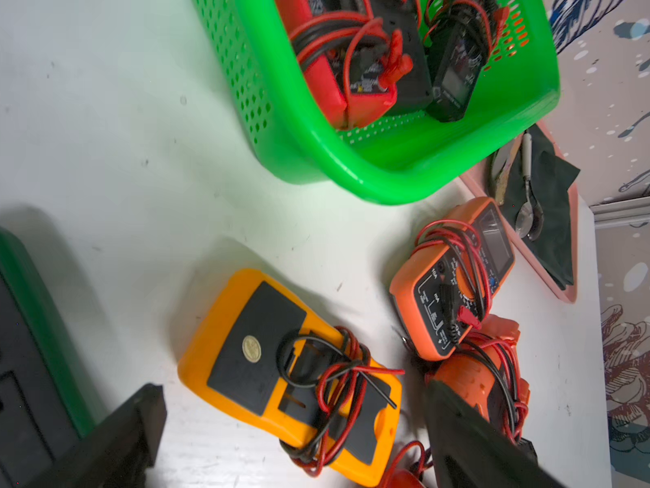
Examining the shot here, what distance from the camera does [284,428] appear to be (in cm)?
14.2

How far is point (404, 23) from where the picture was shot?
0.26m

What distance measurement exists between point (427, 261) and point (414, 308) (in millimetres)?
40

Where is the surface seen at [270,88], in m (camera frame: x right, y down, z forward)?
(-0.021, -0.054, 0.100)

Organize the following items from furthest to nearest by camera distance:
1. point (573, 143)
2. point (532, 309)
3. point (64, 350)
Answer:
point (573, 143), point (532, 309), point (64, 350)

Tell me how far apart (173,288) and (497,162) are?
1.461 ft

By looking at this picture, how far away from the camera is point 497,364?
0.849ft

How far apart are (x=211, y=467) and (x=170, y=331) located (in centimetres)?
7.6

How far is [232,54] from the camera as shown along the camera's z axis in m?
0.16

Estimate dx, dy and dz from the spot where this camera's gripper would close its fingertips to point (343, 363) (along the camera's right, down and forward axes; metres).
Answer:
(0.020, 0.015, 0.064)

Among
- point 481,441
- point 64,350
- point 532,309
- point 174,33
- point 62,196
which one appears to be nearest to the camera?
point 481,441

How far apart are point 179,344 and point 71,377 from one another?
0.172 ft

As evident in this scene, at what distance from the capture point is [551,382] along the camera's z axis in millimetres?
447

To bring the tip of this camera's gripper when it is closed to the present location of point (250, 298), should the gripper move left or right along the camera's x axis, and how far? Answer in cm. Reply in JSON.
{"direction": "left", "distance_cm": 3.0}

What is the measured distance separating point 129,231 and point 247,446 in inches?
5.48

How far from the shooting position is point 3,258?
9.1cm

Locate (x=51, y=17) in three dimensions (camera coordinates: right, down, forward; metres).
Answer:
(-0.146, -0.114, 0.128)

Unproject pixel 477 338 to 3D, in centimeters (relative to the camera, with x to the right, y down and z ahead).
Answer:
(13.7, 8.1, 27.0)

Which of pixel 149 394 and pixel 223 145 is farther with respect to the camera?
pixel 223 145

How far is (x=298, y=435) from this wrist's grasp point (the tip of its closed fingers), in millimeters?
68

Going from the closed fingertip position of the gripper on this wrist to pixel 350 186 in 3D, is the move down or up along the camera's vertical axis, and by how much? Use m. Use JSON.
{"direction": "up", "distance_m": 0.071}

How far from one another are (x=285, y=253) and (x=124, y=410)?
0.14 metres

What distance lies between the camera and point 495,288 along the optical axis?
290 mm

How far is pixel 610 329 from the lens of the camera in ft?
2.23

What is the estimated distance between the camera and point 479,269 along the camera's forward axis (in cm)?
26.5

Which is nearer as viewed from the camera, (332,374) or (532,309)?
(332,374)
